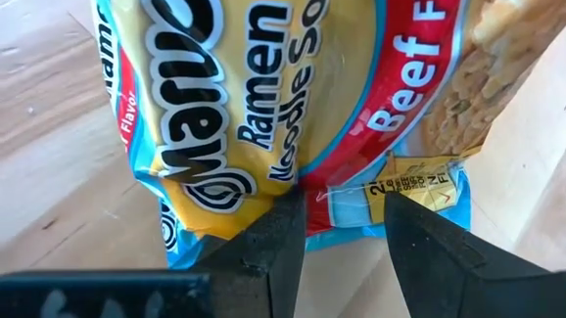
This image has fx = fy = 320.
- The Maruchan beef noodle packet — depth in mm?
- 72 mm
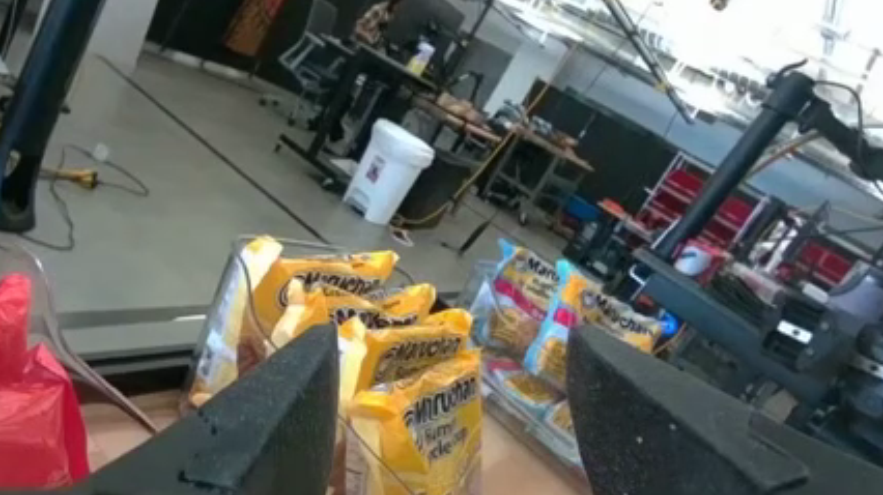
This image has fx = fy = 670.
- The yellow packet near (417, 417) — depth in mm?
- 330 mm
